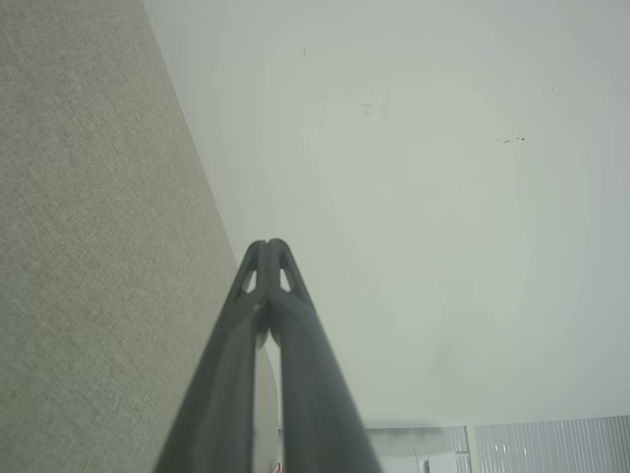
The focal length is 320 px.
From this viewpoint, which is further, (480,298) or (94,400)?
(480,298)

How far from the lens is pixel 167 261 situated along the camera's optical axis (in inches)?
10.75

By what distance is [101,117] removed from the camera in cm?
20.6

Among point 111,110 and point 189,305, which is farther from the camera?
point 189,305

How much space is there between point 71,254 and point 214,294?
0.210 m

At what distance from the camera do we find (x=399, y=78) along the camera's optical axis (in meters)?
0.530

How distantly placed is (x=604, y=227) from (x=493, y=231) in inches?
9.17

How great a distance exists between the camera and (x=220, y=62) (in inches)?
19.44

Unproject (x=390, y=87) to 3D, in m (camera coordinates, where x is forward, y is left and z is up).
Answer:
(0.536, -0.124, 0.247)

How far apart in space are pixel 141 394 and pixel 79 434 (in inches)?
2.10

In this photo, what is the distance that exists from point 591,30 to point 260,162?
0.563 meters

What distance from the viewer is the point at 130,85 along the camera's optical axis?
0.250 metres

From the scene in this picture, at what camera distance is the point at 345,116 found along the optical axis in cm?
56.0

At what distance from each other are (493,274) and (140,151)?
80.6cm

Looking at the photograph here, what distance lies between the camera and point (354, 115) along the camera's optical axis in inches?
22.05

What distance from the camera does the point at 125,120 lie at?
0.773 ft

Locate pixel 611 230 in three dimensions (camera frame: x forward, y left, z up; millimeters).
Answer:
(728, -632, 12)

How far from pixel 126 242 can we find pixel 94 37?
0.492ft

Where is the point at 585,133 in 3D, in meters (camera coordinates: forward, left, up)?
(0.601, -0.482, 0.184)

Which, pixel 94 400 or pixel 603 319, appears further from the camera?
pixel 603 319

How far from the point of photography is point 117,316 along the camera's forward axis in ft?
0.658

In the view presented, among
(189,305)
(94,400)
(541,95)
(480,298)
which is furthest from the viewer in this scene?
(480,298)

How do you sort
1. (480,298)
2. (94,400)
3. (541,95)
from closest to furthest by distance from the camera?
1. (94,400)
2. (541,95)
3. (480,298)
